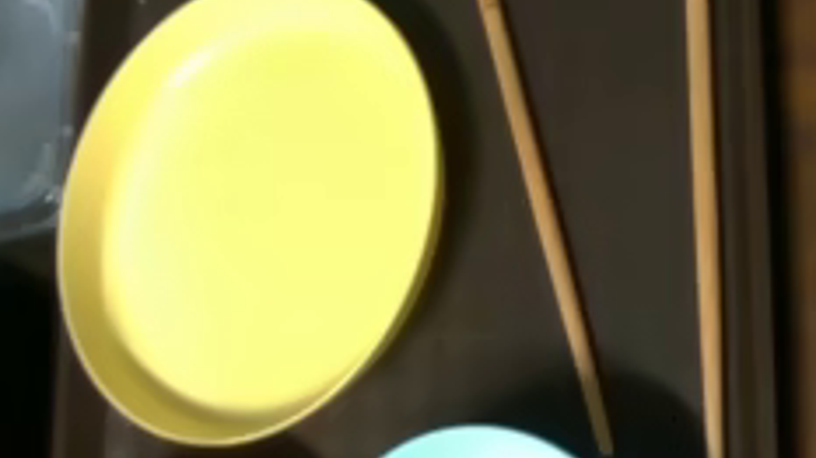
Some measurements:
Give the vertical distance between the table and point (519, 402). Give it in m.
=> Its height is 0.000 m.
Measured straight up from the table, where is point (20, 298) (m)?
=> It's 0.019 m up.
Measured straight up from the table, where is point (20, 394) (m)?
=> It's 0.016 m up.
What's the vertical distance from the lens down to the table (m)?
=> It's 0.345 m up.
